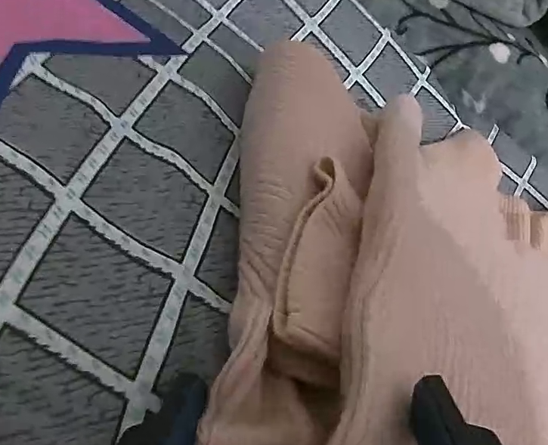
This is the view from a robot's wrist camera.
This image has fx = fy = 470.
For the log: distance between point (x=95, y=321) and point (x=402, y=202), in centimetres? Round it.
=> 11
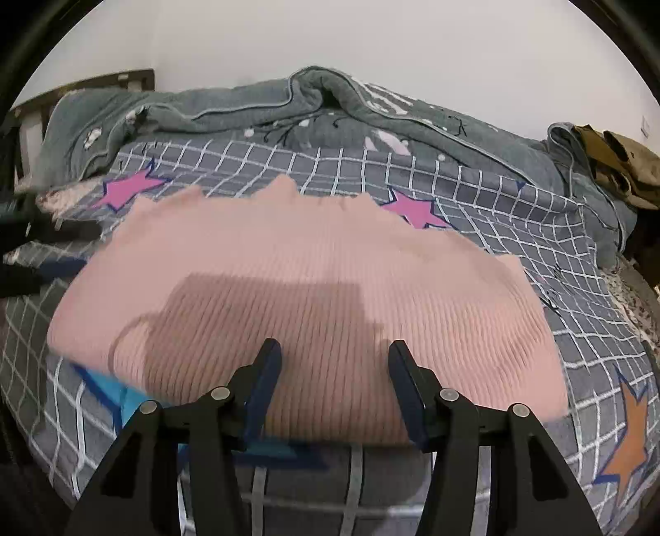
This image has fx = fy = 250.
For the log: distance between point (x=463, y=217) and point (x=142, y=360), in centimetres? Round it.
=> 41
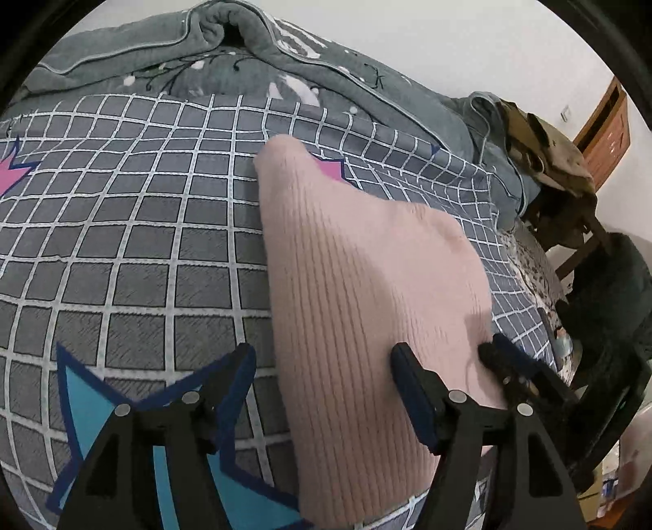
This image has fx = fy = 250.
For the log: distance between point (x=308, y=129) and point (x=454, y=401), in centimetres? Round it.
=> 38
